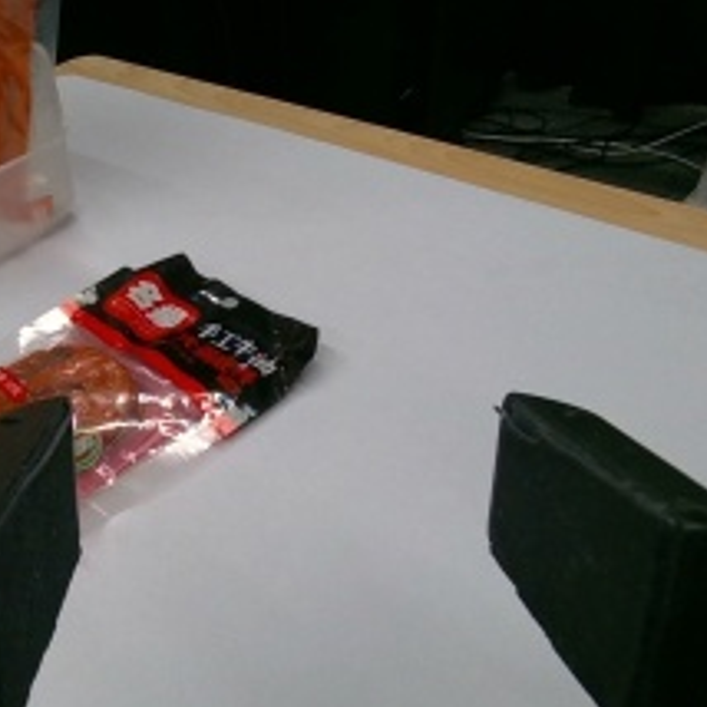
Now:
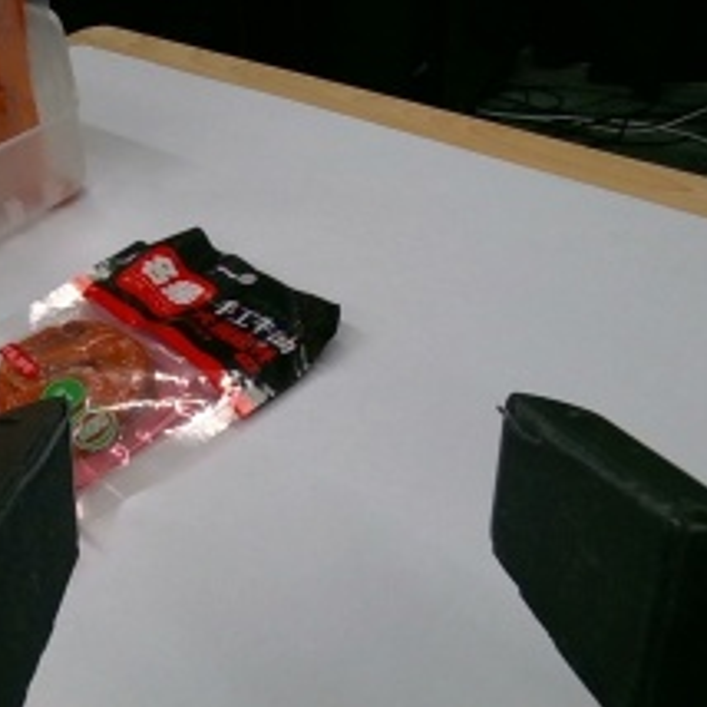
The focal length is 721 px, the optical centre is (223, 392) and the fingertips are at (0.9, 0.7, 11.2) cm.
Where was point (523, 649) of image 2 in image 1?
[513, 654]
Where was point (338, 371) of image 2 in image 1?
[317, 392]
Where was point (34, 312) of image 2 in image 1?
[23, 336]
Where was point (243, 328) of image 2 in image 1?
[225, 350]
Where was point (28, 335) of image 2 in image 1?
[17, 358]
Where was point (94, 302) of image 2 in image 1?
[81, 326]
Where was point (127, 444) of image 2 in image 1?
[112, 464]
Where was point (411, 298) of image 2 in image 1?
[387, 321]
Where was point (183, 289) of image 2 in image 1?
[167, 312]
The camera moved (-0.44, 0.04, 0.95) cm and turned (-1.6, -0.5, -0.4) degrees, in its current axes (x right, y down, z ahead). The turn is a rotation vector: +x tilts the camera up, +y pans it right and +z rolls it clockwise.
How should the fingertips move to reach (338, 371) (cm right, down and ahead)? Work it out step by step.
Same point in image 1: (317, 392)
Lens distortion: small
With the camera's turn undone = (317, 392) rotated by (1.6, 0.5, 0.4) degrees = (324, 373)
Parallax in x = 324 - 338 = -14 px
Pixels from centre = 324 - 223 = 101 px
Depth = (focal length * move right - pixels from centre * move ahead) / parallax = (721 * (-0.44) - 101 * 0.95) / (-14) = (-317.24 - 95.95) / (-14) = -413.19 / (-14) = 29.5 cm
Right of the camera = (x - centre x) * depth / focal length = (338 - 223) * 29.5 / 721 = 4.7 cm
Down from the camera = (y - centre y) * depth / focal length = (371 - 392) * 29.5 / 721 = -0.9 cm
Offset = (right, down, depth) - fingertips = (4.7, -0.9, 29.5) - (0.9, 0.7, 11.2) = (3.8, -1.6, 18.3) cm
Between the fingers? no
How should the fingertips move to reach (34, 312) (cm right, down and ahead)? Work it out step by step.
Same point in image 1: (23, 336)
Lens distortion: small
With the camera's turn undone = (23, 336) rotated by (1.6, 0.5, 0.4) degrees = (30, 314)
Parallax in x = 30 - 34 = -4 px, too small to triangulate
Depth by eye ~ 32.8 cm
Right of the camera = (x - centre x) * depth / focal length = (34 - 223) * 32.8 / 721 = -8.6 cm
Down from the camera = (y - centre y) * depth / focal length = (312 - 392) * 32.8 / 721 = -3.6 cm
Offset = (right, down, depth) - fingertips = (-8.6, -3.6, 32.8) - (0.9, 0.7, 11.2) = (-9.5, -4.3, 21.6) cm
Between the fingers? no
